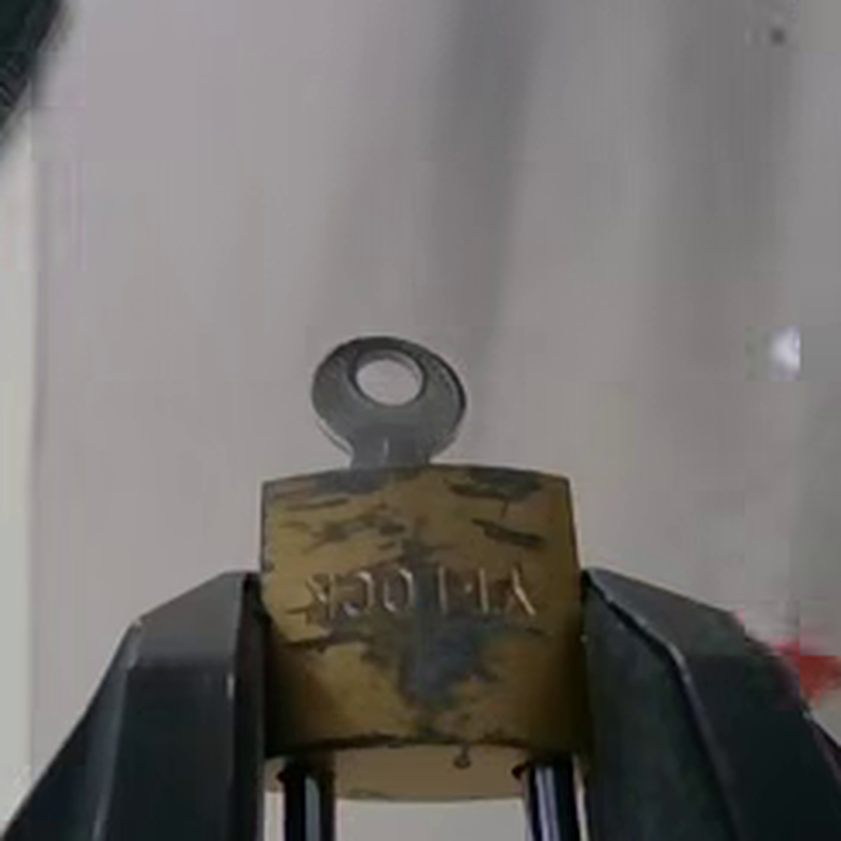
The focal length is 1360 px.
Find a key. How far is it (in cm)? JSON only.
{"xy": [379, 403], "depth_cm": 10.9}
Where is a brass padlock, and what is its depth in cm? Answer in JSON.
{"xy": [423, 647], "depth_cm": 9.0}
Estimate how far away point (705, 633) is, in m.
0.083
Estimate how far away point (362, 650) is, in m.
0.090
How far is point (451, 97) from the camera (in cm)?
27.2
